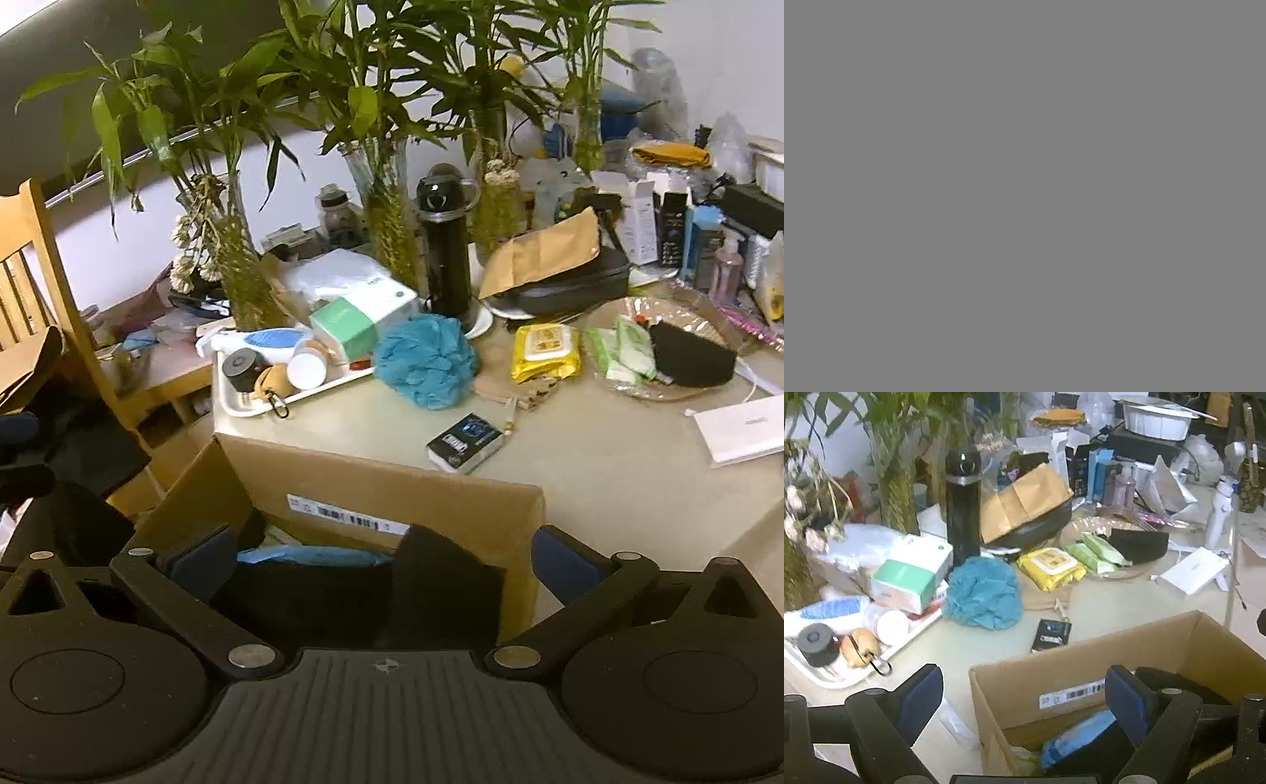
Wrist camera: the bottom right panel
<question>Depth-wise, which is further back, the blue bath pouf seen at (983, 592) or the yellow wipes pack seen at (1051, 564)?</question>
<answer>the yellow wipes pack</answer>
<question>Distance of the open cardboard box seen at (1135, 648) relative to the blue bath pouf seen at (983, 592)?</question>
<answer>26.4 centimetres</answer>
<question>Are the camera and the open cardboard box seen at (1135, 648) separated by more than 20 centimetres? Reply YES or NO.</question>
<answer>YES</answer>
